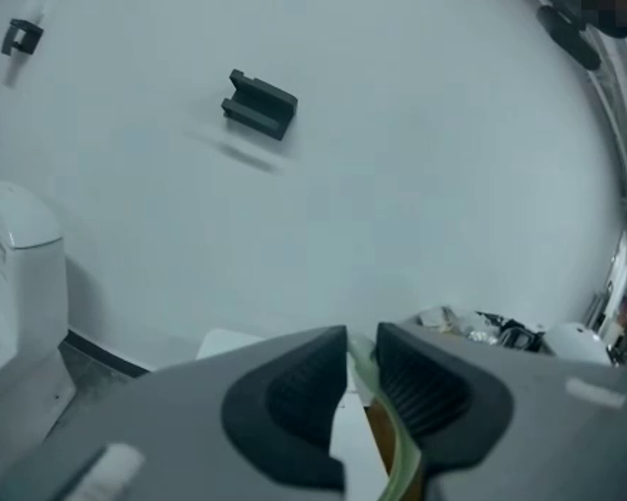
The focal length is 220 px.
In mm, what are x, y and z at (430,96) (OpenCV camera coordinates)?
(358, -491, 511)

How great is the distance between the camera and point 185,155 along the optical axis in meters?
0.53

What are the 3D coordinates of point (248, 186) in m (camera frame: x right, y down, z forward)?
(-0.182, -0.170, 0.575)

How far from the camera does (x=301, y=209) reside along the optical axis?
60.8cm

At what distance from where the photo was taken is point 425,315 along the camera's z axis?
75.3 cm

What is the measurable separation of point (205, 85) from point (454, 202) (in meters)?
0.87

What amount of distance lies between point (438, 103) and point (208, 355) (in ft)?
3.19

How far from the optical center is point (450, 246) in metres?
0.70

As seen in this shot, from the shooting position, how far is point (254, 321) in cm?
71.4

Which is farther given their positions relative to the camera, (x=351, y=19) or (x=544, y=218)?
(x=544, y=218)

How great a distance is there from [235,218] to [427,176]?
0.60 metres

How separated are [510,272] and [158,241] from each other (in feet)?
4.69

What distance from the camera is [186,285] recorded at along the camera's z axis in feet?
2.13

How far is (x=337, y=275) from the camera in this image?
687mm

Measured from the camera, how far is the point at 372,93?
1.660ft

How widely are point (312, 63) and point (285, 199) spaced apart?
1.299 feet

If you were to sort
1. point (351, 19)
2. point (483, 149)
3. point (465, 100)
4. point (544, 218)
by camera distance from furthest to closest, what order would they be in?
point (544, 218), point (483, 149), point (465, 100), point (351, 19)

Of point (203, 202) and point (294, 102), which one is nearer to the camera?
point (294, 102)

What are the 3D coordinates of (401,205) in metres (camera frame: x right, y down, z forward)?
(0.276, -0.140, 0.626)

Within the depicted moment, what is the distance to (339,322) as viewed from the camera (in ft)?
2.46

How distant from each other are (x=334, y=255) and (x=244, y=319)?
365 millimetres

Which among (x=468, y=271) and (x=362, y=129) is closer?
(x=362, y=129)

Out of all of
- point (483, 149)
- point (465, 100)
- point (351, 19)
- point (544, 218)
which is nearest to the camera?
point (351, 19)
